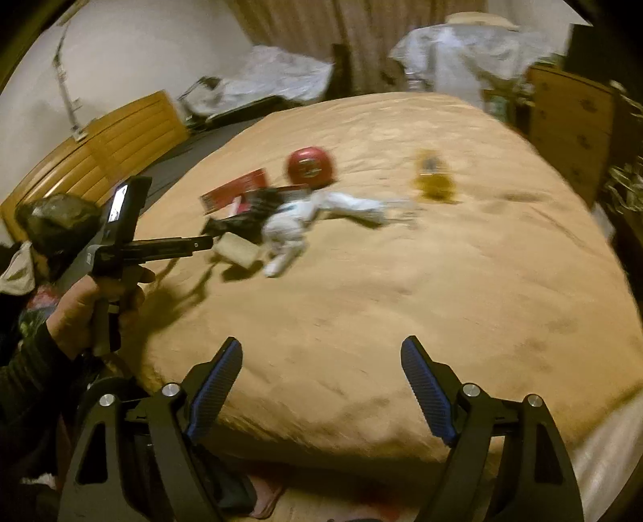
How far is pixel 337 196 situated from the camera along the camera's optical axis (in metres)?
0.305

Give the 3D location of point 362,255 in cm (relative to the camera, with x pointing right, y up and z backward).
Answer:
(4.3, 1.8, -25.7)

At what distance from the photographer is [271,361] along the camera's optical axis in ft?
0.692

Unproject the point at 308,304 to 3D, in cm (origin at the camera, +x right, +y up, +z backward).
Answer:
(-1.2, -3.1, -23.6)

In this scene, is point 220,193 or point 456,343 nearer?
point 456,343

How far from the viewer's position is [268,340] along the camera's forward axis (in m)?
0.224

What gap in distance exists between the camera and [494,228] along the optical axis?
0.234 m

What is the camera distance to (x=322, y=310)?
0.227 metres

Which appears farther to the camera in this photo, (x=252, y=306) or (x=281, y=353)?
(x=252, y=306)

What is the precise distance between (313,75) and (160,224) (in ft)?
6.487

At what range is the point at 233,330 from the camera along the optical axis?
0.242 m

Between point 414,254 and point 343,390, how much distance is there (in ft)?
0.492

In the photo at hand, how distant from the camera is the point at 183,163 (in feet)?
3.053

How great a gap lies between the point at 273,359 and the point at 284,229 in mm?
143

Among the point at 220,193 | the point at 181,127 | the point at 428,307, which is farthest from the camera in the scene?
the point at 181,127

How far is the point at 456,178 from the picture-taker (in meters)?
0.324
